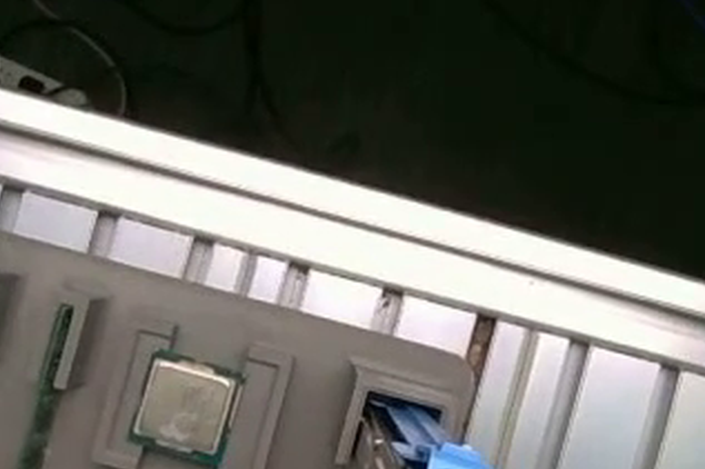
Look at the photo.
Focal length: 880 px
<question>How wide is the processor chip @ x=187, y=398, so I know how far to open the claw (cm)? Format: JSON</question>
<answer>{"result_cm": 3.4}</answer>
